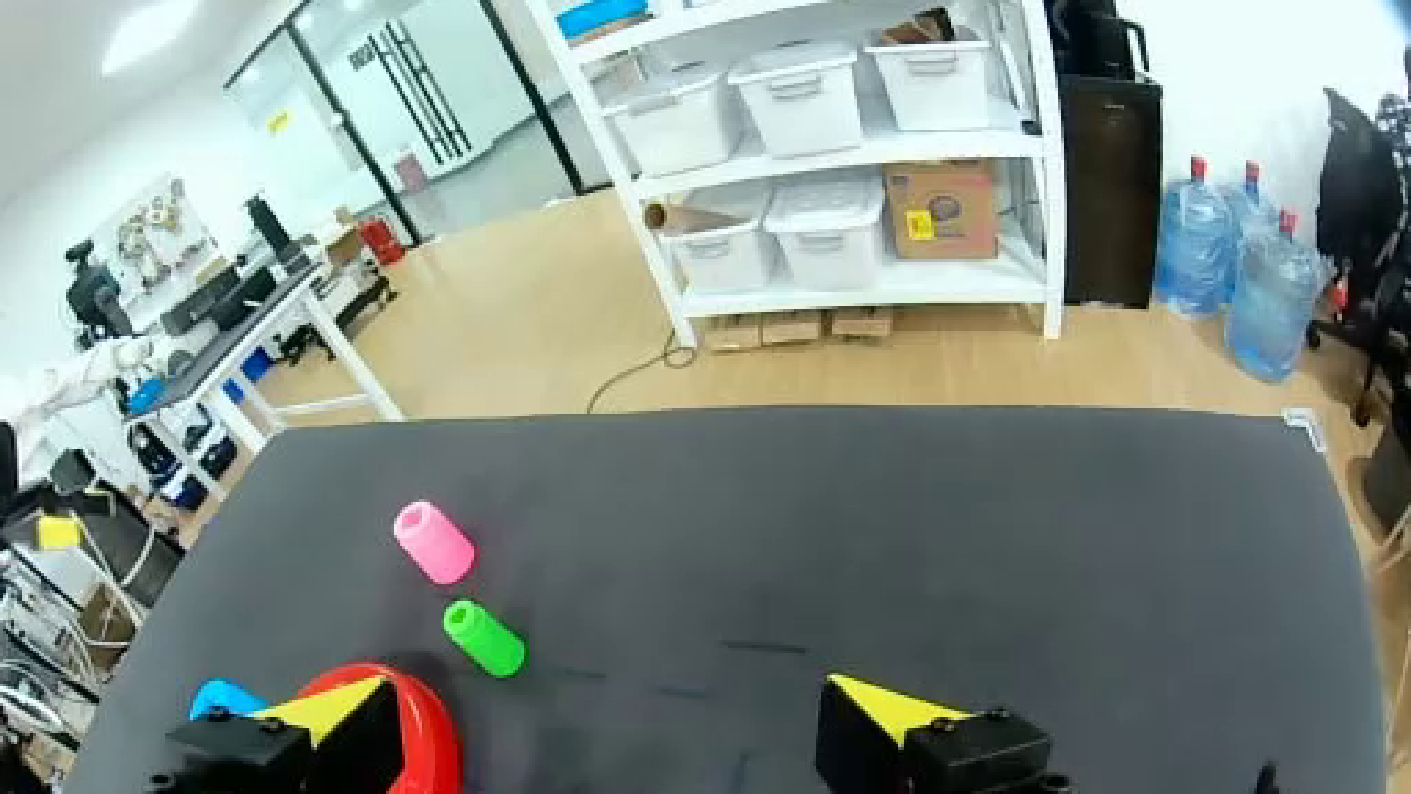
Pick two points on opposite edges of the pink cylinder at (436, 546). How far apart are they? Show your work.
Real size ≈ 6.6 cm
Opposite edges: (400, 511), (465, 575)
Size in the image = √((465 − 400)² + (575 − 511)²) = 91 px
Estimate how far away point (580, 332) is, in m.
2.09
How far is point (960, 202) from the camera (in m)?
1.18
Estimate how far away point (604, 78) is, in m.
1.54
